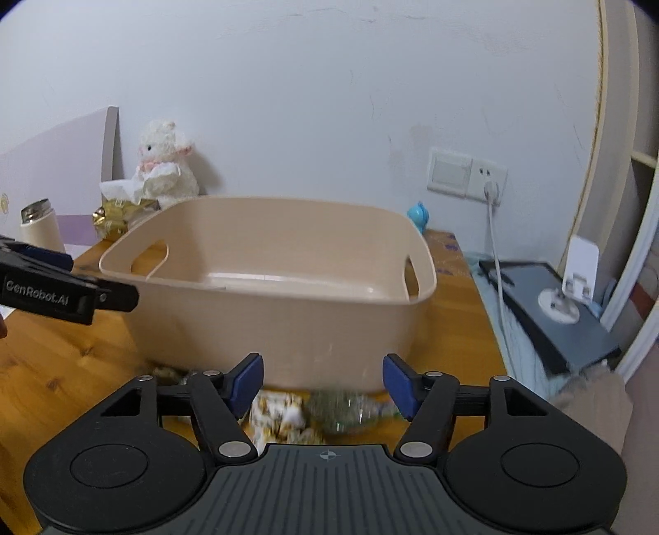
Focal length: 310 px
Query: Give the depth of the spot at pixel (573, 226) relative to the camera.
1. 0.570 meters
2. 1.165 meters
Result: 1
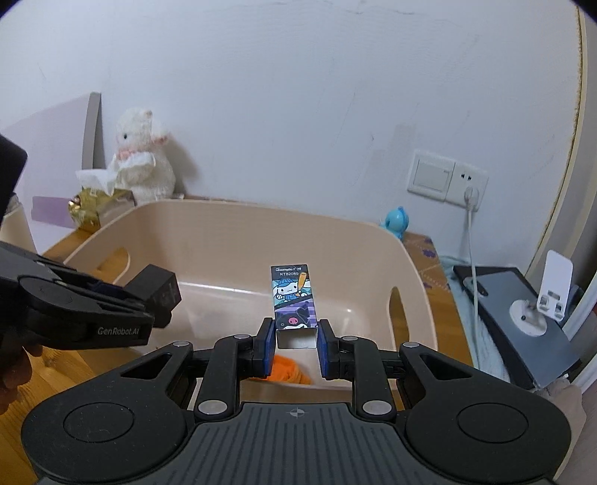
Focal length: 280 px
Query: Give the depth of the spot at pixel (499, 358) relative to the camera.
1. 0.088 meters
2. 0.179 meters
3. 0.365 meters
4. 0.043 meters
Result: 3
